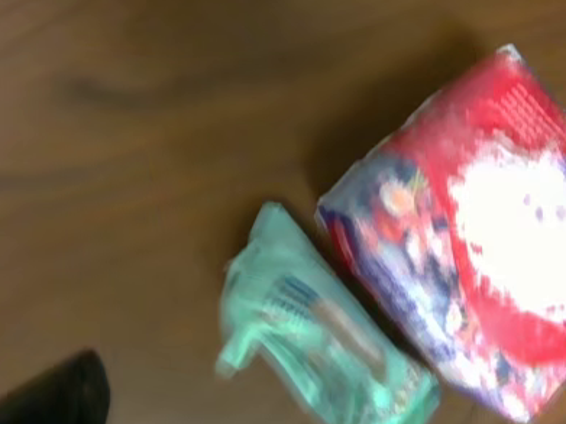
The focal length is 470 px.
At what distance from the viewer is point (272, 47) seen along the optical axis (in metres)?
0.259

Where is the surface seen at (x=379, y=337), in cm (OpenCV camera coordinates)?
(4.3, 5.5, 20.3)

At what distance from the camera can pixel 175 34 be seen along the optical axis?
253mm

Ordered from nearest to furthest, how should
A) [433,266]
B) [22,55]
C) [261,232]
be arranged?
[433,266] < [261,232] < [22,55]

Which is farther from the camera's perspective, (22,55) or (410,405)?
(22,55)

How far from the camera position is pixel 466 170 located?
19.7cm

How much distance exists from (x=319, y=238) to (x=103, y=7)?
16.4cm

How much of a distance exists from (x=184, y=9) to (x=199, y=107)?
0.180 feet

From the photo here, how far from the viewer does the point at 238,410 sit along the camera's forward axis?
235mm

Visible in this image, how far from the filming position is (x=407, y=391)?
0.205m

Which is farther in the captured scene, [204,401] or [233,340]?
[204,401]

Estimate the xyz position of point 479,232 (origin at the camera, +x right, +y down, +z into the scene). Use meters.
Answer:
(0.085, 0.009, 0.196)

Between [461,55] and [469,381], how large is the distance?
0.186m

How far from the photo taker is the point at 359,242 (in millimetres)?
200

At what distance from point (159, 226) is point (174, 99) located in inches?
2.62

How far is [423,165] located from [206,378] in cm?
14.6

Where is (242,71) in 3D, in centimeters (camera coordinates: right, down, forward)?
(-2.1, -7.6, 25.5)

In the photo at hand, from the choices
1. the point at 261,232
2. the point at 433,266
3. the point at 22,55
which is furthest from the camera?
the point at 22,55

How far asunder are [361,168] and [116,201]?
0.122 meters

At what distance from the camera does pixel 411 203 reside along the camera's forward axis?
197 mm

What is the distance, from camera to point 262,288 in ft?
0.669

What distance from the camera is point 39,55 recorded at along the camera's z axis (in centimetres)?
24.4
